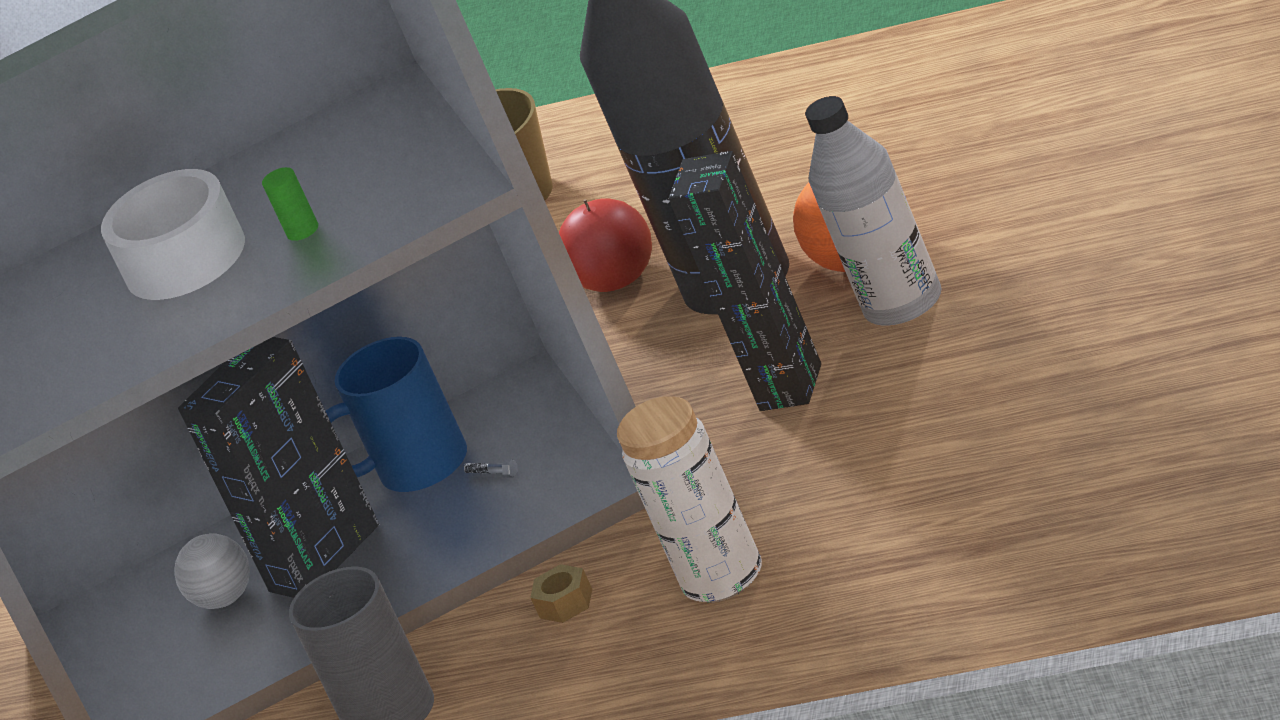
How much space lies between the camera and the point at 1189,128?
4585mm

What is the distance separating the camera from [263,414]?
173.33 inches

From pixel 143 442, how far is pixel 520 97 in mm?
491

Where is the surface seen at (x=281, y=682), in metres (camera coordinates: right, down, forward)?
(-0.264, 0.238, 4.393)

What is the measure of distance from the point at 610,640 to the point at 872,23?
92.21 inches

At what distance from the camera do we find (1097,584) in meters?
4.162

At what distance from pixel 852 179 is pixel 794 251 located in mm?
211

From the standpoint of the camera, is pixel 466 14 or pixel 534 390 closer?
pixel 534 390

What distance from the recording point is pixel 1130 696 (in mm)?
3854

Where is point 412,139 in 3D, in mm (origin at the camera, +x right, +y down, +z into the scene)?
(-167, -162, 4383)

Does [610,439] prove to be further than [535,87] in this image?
No

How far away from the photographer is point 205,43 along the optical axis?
14.468ft

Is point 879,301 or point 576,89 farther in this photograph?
point 576,89

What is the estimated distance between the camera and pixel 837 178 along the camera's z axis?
14.575ft

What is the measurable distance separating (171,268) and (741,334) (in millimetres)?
437

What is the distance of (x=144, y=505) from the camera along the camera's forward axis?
4.564m

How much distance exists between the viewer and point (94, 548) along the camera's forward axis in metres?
4.566
